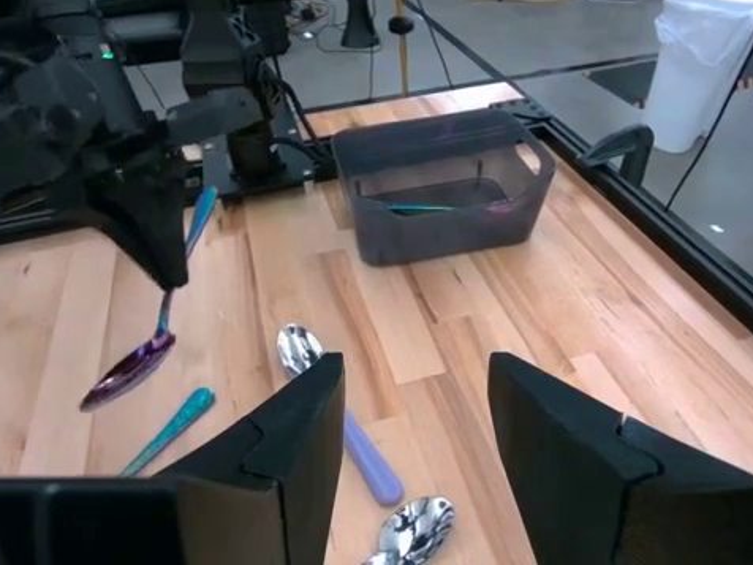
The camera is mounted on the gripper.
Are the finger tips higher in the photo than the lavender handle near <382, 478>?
Yes.
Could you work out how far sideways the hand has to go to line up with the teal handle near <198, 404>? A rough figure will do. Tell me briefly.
15 centimetres to the left, more or less.
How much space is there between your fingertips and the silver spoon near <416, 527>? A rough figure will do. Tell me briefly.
Roughly 23 centimetres.
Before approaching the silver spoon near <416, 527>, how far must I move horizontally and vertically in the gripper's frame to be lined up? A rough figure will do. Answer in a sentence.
Move the gripper 1 centimetre to the right and 19 centimetres down.
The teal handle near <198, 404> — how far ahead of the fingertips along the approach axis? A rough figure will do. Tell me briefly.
The teal handle near <198, 404>: 24 centimetres.
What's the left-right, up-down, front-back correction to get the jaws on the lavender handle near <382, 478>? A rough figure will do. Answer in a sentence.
Shift 1 centimetre to the left, 18 centimetres down and 18 centimetres forward.
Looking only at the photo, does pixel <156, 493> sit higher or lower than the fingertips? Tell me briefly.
Pixel <156, 493> is lower in the photo.
